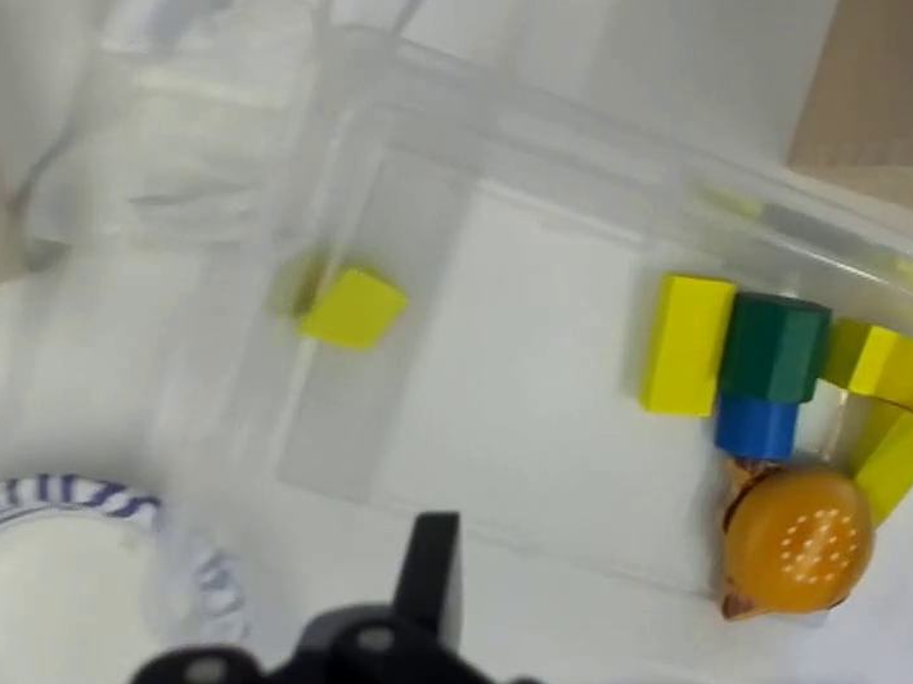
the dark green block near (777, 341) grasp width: 4.2 centimetres.
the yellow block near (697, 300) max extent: 6.0 centimetres.
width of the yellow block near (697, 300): 3.2 centimetres.
